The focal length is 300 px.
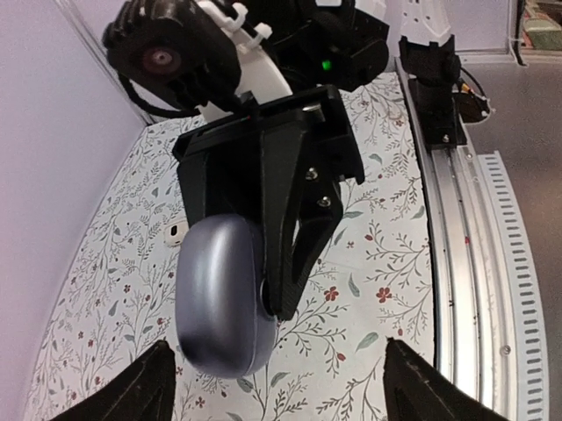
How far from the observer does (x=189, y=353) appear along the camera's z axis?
0.091 metres

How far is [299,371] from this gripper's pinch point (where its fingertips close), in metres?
0.247

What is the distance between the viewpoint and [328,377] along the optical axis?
286 mm

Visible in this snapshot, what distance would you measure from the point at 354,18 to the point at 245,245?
0.199 meters

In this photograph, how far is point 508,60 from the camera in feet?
1.550

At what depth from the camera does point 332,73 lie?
22.1 centimetres

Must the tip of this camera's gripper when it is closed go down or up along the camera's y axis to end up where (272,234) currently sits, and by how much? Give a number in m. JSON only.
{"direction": "up", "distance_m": 0.041}

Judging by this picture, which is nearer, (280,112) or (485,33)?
(280,112)

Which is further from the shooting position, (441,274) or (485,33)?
(485,33)

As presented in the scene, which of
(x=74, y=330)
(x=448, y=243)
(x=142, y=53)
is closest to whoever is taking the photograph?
(x=142, y=53)

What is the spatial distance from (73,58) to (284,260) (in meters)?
0.839

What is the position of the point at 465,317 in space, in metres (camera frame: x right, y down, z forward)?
(0.204, 0.120, 0.267)

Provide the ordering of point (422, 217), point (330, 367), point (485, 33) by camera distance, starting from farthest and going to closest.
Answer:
point (485, 33) → point (422, 217) → point (330, 367)

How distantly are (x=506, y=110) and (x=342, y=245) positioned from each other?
386mm

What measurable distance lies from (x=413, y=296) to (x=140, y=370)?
1.014 feet

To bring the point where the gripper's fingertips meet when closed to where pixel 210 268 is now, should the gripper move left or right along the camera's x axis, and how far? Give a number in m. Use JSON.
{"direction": "left", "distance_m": 0.023}

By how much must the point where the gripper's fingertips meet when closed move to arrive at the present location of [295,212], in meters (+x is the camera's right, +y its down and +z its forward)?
(0.007, -0.049, 0.028)

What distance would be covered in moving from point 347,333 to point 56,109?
770mm

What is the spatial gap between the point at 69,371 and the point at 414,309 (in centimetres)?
57.0

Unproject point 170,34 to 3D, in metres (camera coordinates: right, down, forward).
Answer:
(-0.036, -0.058, 0.085)

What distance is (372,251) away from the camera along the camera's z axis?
358 millimetres

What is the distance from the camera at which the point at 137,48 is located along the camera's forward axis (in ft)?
0.287

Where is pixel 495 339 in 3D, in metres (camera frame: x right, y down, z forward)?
(0.230, 0.141, 0.238)

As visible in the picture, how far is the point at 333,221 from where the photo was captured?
155 mm

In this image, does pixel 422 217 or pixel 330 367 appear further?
pixel 422 217

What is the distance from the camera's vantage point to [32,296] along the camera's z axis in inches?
18.95

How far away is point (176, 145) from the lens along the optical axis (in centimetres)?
16.8
